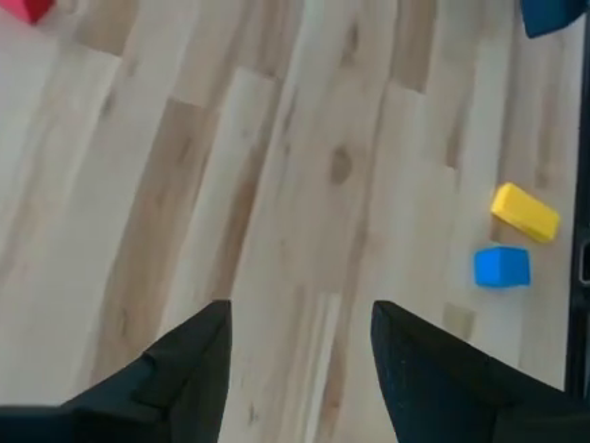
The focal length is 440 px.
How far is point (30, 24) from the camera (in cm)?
33.2
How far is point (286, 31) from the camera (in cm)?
39.0
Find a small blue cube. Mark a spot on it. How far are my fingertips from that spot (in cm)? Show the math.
Where the fingertips would meet: at (309, 323), depth ≈ 11.0 cm
Small blue cube: at (501, 262), depth ≈ 36.7 cm
Ahead = object depth − fingertip depth = 36.7 − 11.0 = 25.7 cm
Right of the fingertips ≈ 18.6 cm
Down from the fingertips ≈ -0.6 cm
Distance = √(ahead² + right² + down²) = √(25.7² + 18.6² + (-0.6)²) = 31.7 cm
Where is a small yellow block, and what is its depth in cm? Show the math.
Position in the image: (516, 207)
Edge pixels: (496, 194), (555, 232)
Apparent size = √((555 − 496)² + (232 − 194)²) = 70 px
Physical size ≈ 6.8 cm
Depth = focal length × physical size ÷ apparent size = 440 × 6.8 ÷ 70 = 42.7 cm
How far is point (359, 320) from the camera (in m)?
0.356
